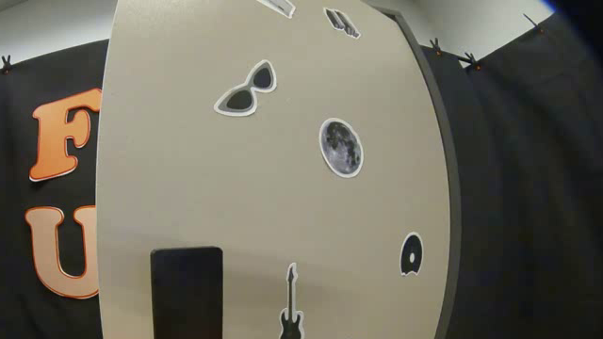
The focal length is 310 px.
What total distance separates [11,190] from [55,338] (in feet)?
1.96

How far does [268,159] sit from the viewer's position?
0.18 m

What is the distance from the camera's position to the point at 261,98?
0.19m

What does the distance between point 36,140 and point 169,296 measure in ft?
3.50

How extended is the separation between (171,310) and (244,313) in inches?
2.32

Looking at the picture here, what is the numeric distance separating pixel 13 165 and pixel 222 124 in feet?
3.42

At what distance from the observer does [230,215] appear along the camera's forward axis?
0.16m

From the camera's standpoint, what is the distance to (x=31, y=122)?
2.478 ft

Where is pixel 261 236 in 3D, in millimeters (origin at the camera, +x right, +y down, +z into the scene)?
(-23, 44, 170)

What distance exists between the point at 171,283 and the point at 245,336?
0.243ft

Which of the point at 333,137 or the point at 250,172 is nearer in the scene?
the point at 250,172

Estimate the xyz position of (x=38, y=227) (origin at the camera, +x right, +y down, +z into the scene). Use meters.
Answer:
(-0.807, 0.177, 0.659)

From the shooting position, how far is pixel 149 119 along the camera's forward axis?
154mm

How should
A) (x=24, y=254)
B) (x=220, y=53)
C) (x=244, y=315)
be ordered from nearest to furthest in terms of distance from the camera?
(x=244, y=315)
(x=220, y=53)
(x=24, y=254)

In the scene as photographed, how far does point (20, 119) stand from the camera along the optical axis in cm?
74.7

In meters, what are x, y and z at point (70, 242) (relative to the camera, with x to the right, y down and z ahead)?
(-0.686, 0.234, 0.685)

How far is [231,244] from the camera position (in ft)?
0.52

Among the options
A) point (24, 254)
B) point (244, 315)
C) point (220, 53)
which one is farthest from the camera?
point (24, 254)

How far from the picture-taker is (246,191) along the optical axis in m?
0.17

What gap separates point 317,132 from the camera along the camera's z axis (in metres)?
0.21

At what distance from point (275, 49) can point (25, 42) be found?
1454 millimetres

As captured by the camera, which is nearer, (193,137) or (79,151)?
(193,137)
